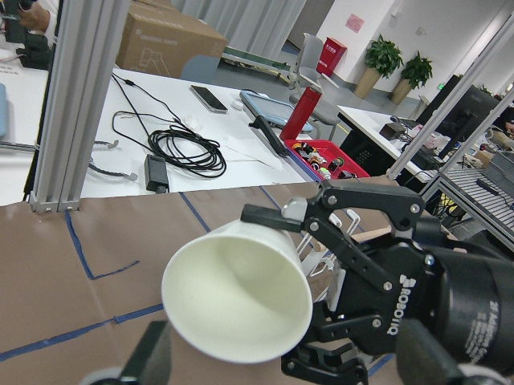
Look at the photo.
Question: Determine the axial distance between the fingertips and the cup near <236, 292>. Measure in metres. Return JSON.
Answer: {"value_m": 0.108}

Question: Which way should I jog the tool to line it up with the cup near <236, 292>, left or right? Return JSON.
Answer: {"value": "left"}

